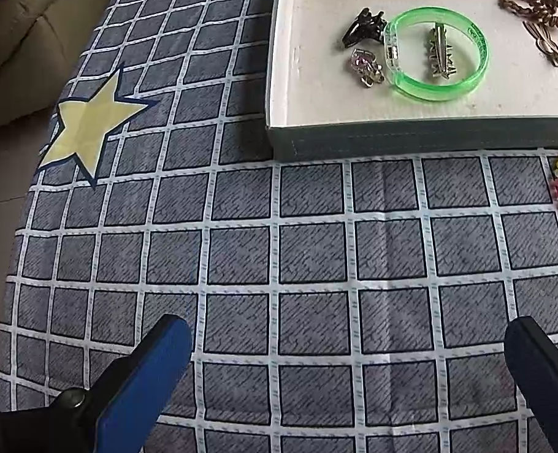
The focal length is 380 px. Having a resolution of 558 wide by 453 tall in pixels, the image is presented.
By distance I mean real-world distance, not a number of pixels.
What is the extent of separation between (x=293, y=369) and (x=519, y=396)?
11.9 cm

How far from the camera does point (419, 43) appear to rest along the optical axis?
241 mm

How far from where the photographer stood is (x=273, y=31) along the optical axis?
236mm

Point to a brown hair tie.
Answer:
(537, 2)

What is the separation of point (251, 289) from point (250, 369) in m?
0.044

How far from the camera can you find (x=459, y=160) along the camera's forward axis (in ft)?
0.677

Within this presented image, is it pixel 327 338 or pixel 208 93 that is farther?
pixel 208 93

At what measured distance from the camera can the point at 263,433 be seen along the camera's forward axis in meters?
0.176

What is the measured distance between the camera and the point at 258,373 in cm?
18.9

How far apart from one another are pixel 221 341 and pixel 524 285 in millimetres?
168

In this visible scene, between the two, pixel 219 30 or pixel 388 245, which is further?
pixel 219 30

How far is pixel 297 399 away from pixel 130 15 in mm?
399

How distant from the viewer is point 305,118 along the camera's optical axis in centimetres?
23.9

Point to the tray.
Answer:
(281, 48)

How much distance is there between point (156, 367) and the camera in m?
0.094

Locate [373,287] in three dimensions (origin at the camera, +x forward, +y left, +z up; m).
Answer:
(0.192, -0.049, -0.032)

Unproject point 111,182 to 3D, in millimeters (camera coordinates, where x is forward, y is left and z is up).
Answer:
(261, 126, 31)

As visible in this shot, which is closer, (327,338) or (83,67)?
(327,338)

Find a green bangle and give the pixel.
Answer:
[436,53]

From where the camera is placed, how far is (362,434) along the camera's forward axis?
0.542 ft
